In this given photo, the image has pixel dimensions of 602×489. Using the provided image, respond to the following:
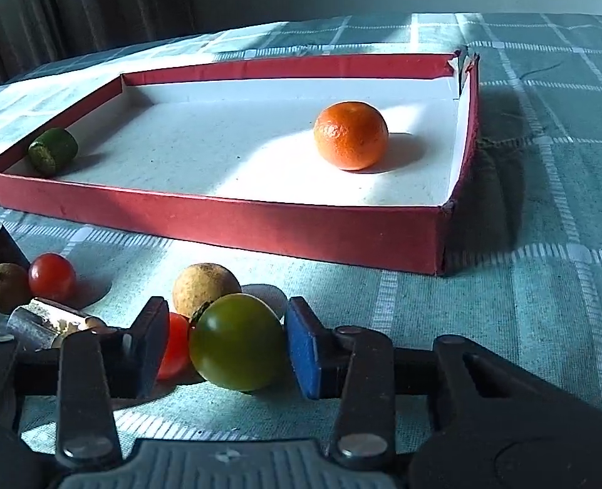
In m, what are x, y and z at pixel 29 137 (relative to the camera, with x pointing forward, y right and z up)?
(0.320, -0.214, 0.083)

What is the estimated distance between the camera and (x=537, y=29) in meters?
0.460

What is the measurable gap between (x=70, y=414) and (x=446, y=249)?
0.586ft

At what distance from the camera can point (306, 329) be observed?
0.362ft

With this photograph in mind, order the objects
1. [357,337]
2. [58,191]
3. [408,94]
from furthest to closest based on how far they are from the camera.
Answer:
[408,94], [58,191], [357,337]

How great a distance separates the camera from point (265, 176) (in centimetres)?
27.9

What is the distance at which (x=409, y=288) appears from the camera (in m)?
0.195

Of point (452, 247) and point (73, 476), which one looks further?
point (452, 247)

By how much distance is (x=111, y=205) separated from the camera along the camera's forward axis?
0.784ft

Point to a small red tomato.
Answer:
[176,343]

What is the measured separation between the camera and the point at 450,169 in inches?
10.04

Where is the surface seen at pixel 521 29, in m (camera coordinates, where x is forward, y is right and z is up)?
(0.460, 0.265, 0.235)

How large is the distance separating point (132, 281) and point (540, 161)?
0.771 feet

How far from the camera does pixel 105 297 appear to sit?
0.704 ft

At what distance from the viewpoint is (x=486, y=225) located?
215mm

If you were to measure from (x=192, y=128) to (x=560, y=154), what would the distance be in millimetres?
266

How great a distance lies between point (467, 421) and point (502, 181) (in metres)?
0.203

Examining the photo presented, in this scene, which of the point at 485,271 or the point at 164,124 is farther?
the point at 164,124
